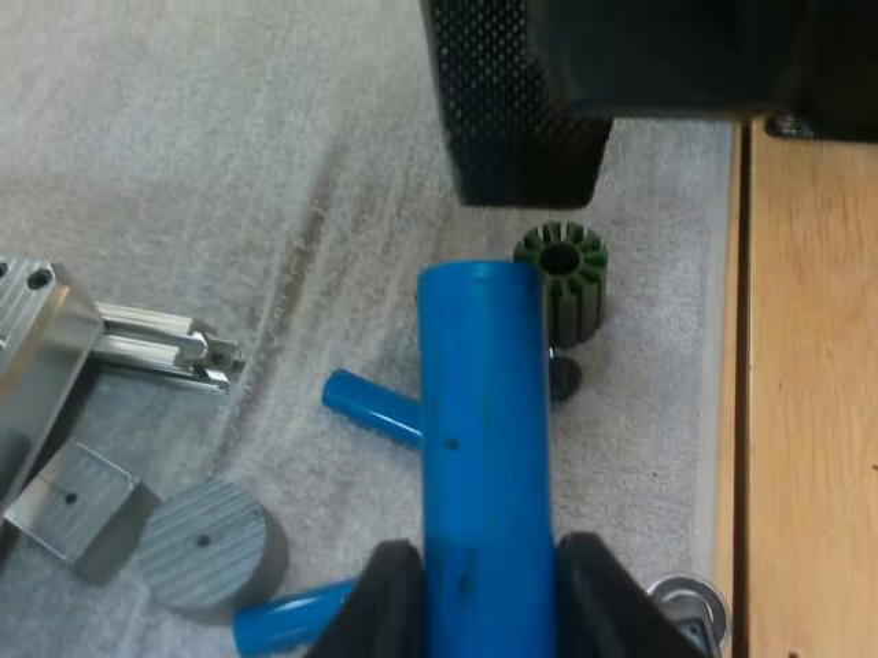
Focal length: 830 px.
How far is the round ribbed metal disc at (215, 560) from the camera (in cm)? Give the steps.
Actual size ≈ 5.0 cm
Endpoints: (177, 495), (242, 606)
Size in pixels = √((242 − 177)² + (606 − 495)²) = 129 px
Depth = focal length × actual size ÷ size in pixels = 830 × 5.0 ÷ 129 = 32.2 cm
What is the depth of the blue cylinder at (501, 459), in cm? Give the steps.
Actual size ≈ 1.4 cm
Endpoints: (423, 462), (548, 458)
Size in pixels = √((548 − 423)² + (462 − 458)²) = 125 px
Depth = focal length × actual size ÷ size in pixels = 830 × 1.4 ÷ 125 = 9.3 cm
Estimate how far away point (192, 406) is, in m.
0.379
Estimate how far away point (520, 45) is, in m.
0.120
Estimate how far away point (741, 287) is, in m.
0.378
